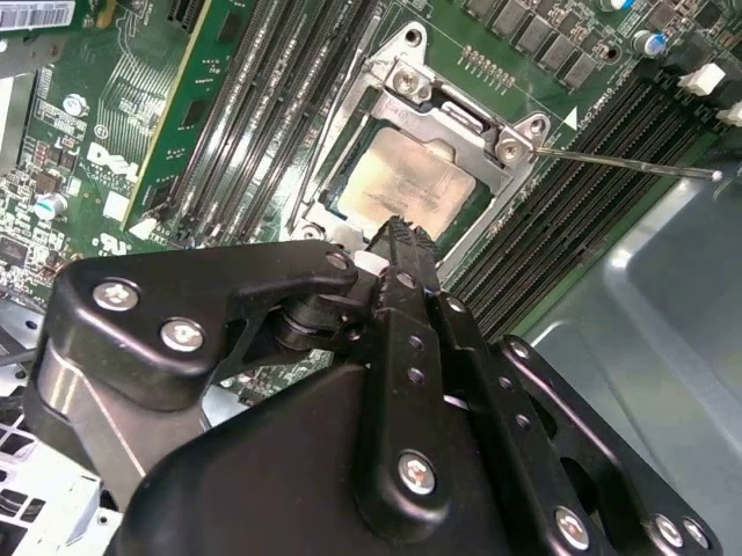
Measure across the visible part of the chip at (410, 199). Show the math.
True size: about 4.3 cm
Edges: (357, 164), (448, 224)
Apparent size = sqrt((448 - 357)^2 + (224 - 164)^2) = 109 px
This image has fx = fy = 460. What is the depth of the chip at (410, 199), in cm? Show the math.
Distance = focal length * true size / apparent size = 460 * 4.3 / 109 = 18.1 cm
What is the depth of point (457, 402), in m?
0.093
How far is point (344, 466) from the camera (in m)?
0.065
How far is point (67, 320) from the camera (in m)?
0.063
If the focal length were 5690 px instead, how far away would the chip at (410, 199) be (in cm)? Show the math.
Distance = focal length * true size / apparent size = 5690 * 4.3 / 109 = 224.5 cm
